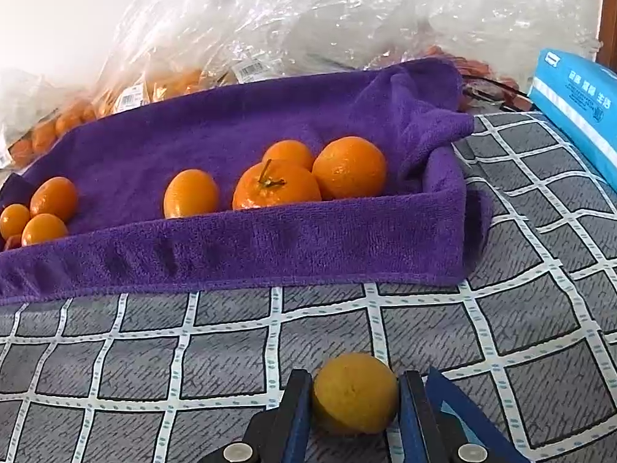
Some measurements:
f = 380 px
If a hook dragged the purple towel-lined tray at pixel (424, 229) horizontally until it lined up with the picture's centre, would it move left or right?

left

Swinging the camera to the left, is the purple towel-lined tray at pixel (424, 229) lost from view earlier or later than the middle of the current shot?

earlier

